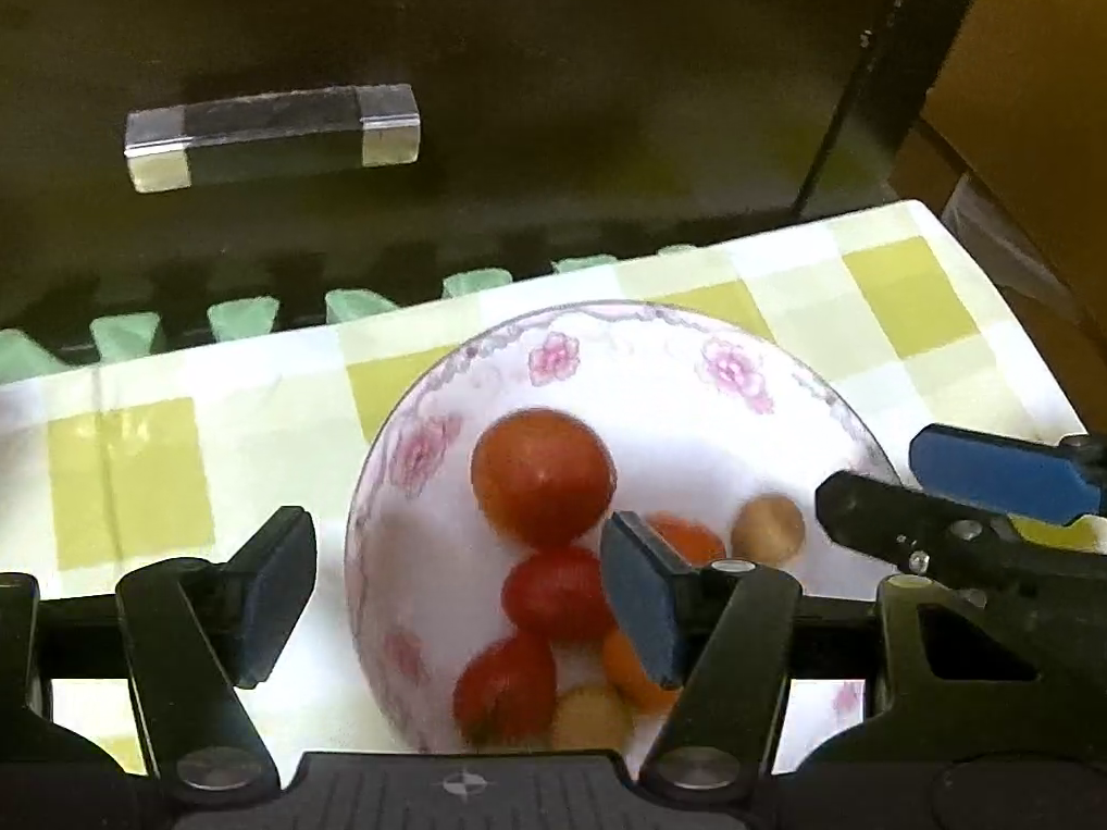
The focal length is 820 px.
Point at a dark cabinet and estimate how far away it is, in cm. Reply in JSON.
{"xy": [356, 19], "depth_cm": 22.8}
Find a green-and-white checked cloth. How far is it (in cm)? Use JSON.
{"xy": [129, 475], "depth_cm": 25.7}
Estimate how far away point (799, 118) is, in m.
0.302
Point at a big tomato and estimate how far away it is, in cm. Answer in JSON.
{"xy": [542, 475], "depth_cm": 22.6}
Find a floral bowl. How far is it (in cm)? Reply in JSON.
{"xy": [738, 367], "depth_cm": 27.7}
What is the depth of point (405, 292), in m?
0.325
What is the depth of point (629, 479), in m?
0.269
